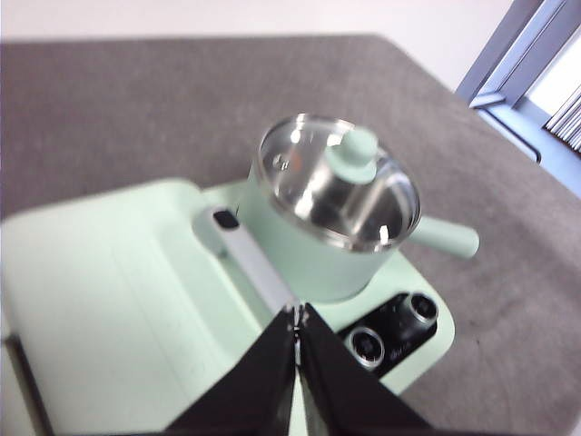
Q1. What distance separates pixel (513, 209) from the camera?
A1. Around 72 cm.

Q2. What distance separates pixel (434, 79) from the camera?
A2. Around 99 cm.

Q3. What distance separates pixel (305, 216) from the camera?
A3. Around 34 cm.

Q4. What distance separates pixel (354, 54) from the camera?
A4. Around 93 cm.

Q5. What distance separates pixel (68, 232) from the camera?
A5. Around 31 cm.

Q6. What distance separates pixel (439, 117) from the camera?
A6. Around 86 cm.

